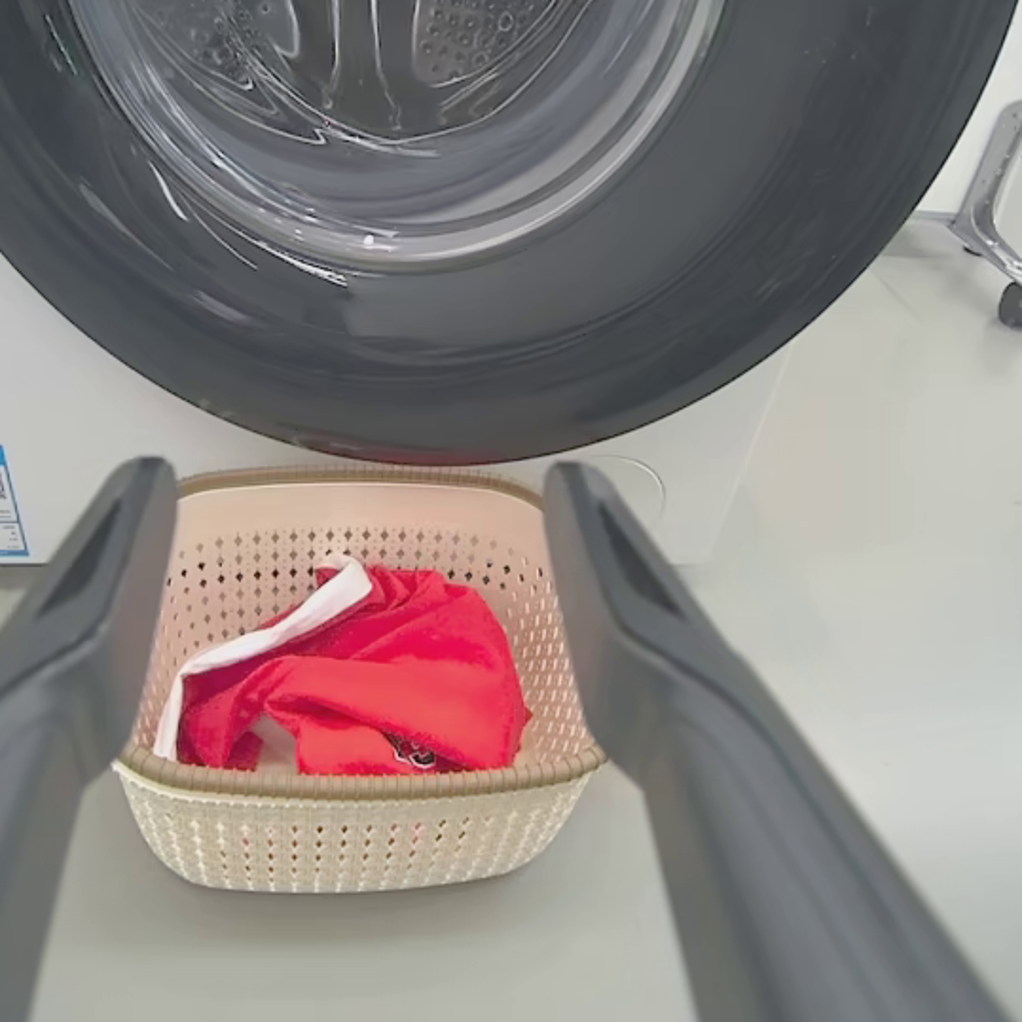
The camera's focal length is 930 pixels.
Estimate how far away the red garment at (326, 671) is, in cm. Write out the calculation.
True size ≈ 18.2 cm
Endpoints: (203, 671), (514, 671)
Size in the image = 514 - 203 = 311 px
Depth = focal length × true size / size in the image = 930 × 18.2 / 311 = 54.4 cm
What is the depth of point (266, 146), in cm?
53.3
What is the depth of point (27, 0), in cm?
45.5
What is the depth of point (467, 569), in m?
0.606
